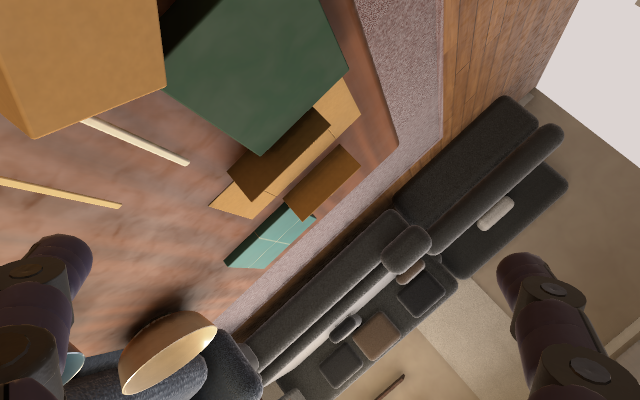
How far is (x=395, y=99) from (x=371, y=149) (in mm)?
1847

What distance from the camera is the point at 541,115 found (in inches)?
200.37

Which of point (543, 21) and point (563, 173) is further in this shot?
point (563, 173)

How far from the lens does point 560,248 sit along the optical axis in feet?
15.659

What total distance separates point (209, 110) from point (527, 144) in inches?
167.46

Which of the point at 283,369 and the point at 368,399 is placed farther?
the point at 368,399

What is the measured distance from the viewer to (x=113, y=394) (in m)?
1.153

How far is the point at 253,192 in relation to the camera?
0.445 metres

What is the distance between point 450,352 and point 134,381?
487.8 cm

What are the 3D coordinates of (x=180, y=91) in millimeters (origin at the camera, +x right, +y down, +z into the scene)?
(-99, -77, 290)

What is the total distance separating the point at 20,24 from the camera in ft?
0.552

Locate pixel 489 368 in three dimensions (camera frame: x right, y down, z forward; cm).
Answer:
(196.7, 195.6, 474.5)

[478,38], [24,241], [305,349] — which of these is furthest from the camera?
[305,349]

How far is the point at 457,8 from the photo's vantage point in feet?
7.151

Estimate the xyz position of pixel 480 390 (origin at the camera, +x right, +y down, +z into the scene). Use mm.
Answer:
(1857, 2205, 4731)

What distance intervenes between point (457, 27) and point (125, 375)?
7.929 feet

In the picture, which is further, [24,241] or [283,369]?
[283,369]

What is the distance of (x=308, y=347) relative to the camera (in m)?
4.026

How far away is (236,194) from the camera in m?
0.512

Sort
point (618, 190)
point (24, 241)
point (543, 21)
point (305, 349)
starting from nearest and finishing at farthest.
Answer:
point (24, 241)
point (543, 21)
point (305, 349)
point (618, 190)

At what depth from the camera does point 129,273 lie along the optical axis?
48.7cm

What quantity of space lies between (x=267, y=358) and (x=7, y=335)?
4085mm

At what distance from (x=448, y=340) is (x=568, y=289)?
5.297 m
